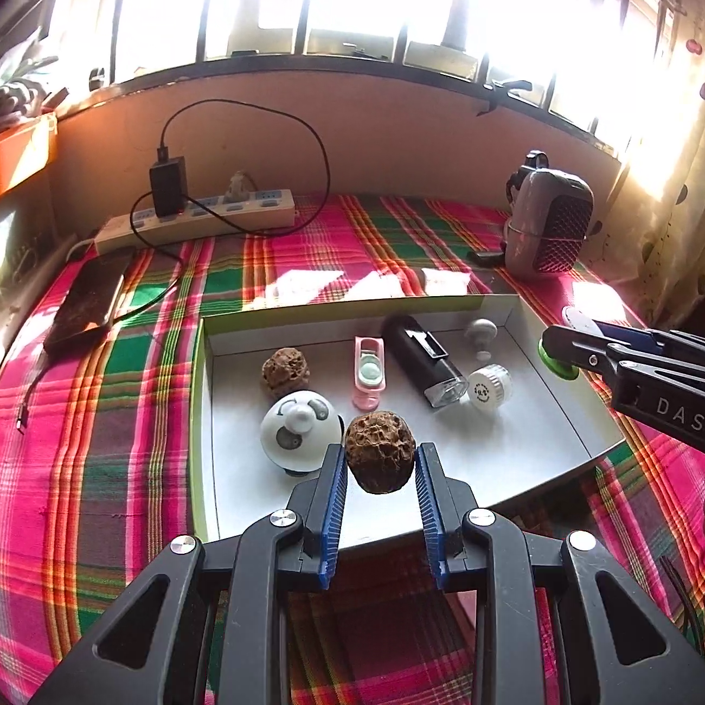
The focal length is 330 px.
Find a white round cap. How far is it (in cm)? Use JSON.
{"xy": [492, 380], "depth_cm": 19.4}
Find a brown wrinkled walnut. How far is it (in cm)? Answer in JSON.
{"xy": [378, 444], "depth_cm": 10.8}
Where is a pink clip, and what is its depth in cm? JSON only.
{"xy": [369, 348], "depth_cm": 21.1}
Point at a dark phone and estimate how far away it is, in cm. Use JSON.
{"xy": [95, 302], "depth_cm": 21.0}
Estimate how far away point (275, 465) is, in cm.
16.5
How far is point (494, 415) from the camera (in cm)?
21.0
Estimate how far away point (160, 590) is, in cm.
5.0
